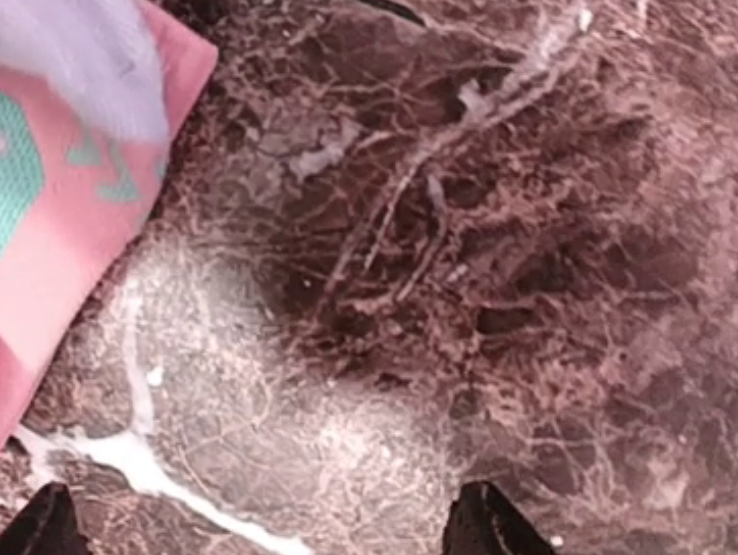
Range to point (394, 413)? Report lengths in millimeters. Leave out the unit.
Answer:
147
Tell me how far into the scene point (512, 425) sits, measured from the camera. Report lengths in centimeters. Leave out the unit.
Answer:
14.6
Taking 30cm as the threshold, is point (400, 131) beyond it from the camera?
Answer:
No.
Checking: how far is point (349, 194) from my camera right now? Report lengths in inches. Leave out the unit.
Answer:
5.4
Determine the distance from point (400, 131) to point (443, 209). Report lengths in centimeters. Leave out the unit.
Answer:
1.7
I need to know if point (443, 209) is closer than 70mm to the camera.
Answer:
No.
